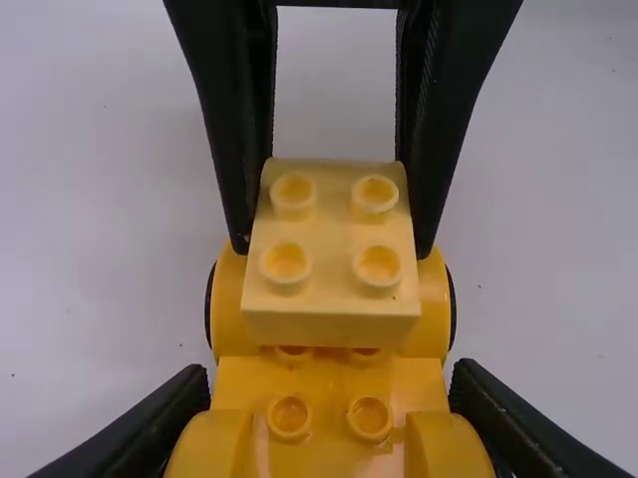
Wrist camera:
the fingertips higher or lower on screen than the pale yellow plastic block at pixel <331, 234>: Lower.
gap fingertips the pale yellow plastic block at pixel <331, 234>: 0.04 metres.
